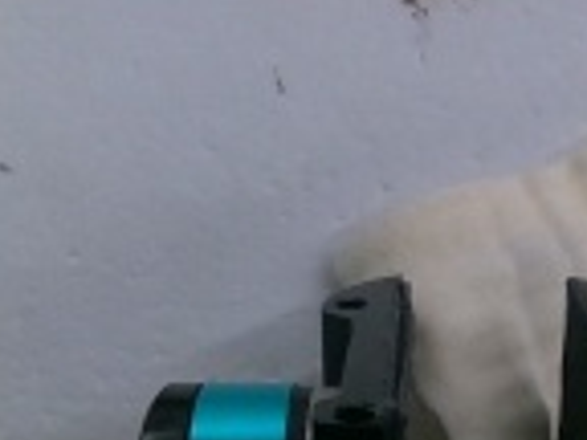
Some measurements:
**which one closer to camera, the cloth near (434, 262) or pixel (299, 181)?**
cloth near (434, 262)

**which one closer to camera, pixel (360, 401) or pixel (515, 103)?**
pixel (360, 401)

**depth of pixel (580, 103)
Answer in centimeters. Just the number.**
13.6

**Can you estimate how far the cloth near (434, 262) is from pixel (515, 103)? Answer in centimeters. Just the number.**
4.4

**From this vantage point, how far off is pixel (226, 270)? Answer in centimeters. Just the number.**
11.7

